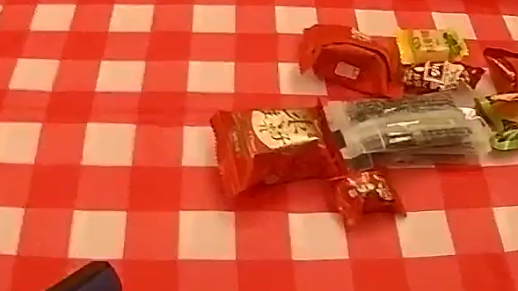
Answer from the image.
Query: Considering only the image's vertical axis, to reach the red checkered cloth near (48, 26), which way does the red snack packet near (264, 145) need to move?
Result: Up
Query: which way does the red snack packet need to move to get to the red checkered cloth near (48, 26)? left or right?
Result: Left
Query: Is the red snack packet too wide for fingers limited to a 71 mm opening? Return a boolean.
Result: False
